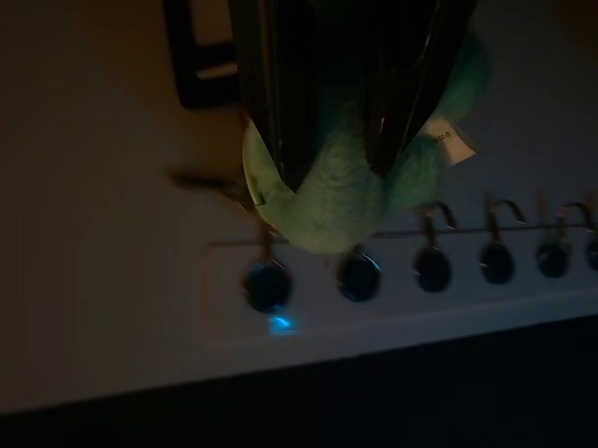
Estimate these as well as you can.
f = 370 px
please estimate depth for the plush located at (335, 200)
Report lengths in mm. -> 92 mm.
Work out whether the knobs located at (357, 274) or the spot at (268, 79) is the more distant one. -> The knobs located at (357, 274).
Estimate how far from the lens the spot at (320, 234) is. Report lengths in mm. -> 102 mm.
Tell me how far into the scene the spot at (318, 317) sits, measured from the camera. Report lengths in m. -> 0.162 m.
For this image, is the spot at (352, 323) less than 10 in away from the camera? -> Yes.
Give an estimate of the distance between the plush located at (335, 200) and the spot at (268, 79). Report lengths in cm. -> 3.4 cm.
